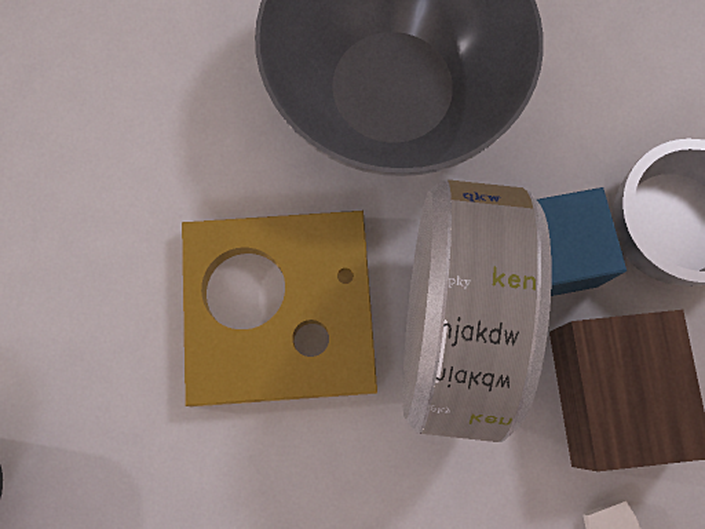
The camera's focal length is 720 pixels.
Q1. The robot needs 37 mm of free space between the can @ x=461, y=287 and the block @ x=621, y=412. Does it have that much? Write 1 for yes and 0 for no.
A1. 0

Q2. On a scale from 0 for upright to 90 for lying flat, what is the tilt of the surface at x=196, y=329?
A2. 90°.

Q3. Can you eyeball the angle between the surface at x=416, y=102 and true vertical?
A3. 90°.

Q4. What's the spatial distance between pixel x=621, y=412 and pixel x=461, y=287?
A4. 91 mm.

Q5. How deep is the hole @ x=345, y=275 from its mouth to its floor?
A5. 3 mm.

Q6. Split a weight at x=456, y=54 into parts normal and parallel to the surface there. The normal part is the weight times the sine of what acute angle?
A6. 47°.

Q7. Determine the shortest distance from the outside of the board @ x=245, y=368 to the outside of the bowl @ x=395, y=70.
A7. 18 mm.

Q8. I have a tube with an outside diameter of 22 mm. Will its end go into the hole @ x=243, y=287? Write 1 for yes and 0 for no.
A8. 1

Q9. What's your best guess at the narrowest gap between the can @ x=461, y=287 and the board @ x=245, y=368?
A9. 10 mm.

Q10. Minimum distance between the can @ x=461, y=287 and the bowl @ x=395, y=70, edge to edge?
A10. 6 mm.

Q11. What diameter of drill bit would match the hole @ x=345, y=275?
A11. 6 mm.

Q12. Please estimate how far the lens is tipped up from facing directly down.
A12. 13°.

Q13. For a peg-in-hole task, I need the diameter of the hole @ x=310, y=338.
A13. 14 mm.

